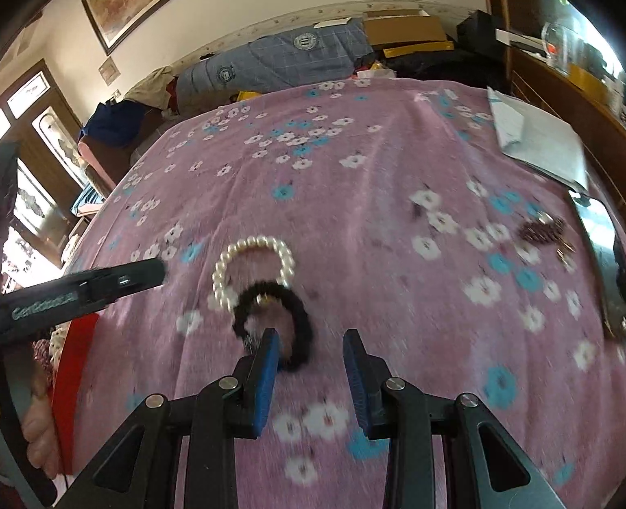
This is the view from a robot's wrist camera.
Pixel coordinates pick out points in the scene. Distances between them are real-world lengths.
The segment joining the spot at pixel (184, 155) and the spot at pixel (158, 135) has a length of 1482 mm.
The segment joining the spot at pixel (225, 68) and the spot at pixel (341, 261) has a length of 1698 mm.
The segment joining the spot at pixel (450, 78) and the spot at pixel (154, 310) has a length of 1143 mm.
The camera is separated from the spot at pixel (359, 322) by 148 mm.
